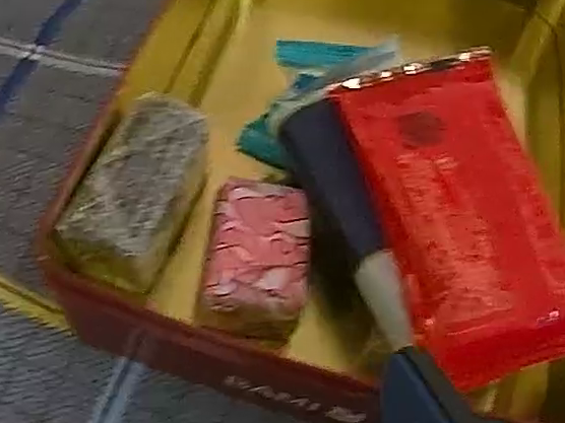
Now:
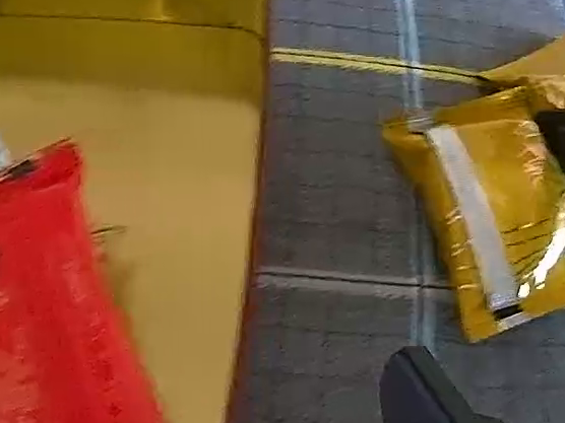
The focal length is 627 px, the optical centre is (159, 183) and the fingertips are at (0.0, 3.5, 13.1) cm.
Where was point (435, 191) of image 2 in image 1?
out of view
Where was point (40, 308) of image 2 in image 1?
[487, 175]
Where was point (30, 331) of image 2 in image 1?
[480, 192]
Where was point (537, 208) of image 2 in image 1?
out of view
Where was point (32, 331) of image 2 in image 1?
[481, 192]
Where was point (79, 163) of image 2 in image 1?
[490, 72]
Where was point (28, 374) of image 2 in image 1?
[483, 227]
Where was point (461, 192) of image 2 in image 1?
out of view
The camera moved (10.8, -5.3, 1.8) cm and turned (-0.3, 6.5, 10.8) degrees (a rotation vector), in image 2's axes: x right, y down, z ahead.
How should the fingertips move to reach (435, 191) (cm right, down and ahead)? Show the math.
Same point in image 1: out of view, so can't triangulate
Estimated depth ≈ 22.0 cm
Right of the camera ≈ 10.4 cm
Down from the camera ≈ 0.3 cm
Offset = (right, down, depth) − fingertips = (10.4, 0.3, 22.0) − (0.0, 3.5, 13.1) = (10.4, -3.2, 8.9) cm
Would closing now pinch that exact spot? no
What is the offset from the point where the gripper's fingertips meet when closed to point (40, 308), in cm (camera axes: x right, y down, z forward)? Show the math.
Same point in image 1: (487, 175)
Lens distortion: too large to triangulate
Estimated depth ≈ 16.3 cm
Right of the camera ≈ -3.2 cm
Down from the camera ≈ 3.4 cm
Offset = (right, down, depth) − fingertips = (-3.2, 3.4, 16.3) − (0.0, 3.5, 13.1) = (-3.2, -0.1, 3.2) cm
Would closing now pinch that exact spot? no
